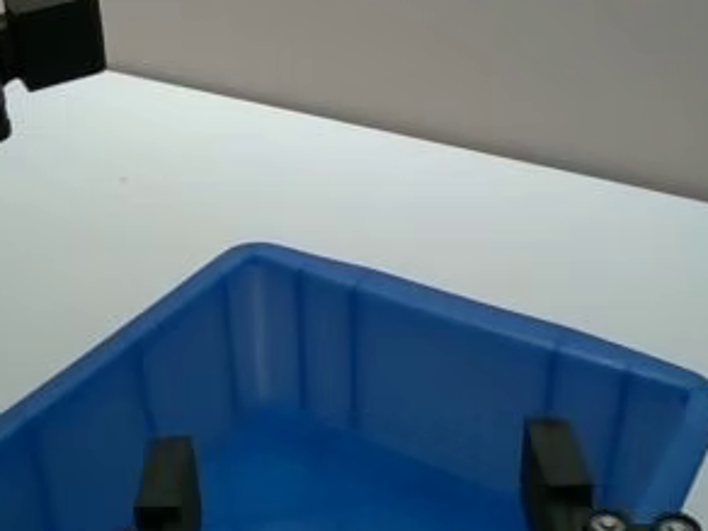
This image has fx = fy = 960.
The range from the camera to the point at [369, 301] is thirteen inches.
The point at [381, 44] sits twenty-four inches from the camera.
Given the point at [224, 495] and the point at [364, 25], the farther one from the lens is the point at [364, 25].
Measured point to point, the point at [369, 301] and the point at [364, 25] are twelve inches apart.
The point at [338, 292] is at a depth of thirteen inches.
